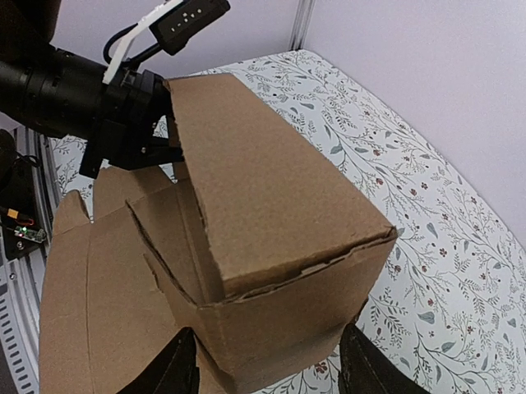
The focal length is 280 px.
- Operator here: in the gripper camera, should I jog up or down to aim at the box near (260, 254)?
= up
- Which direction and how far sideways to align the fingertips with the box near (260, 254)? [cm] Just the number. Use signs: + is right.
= -0.2
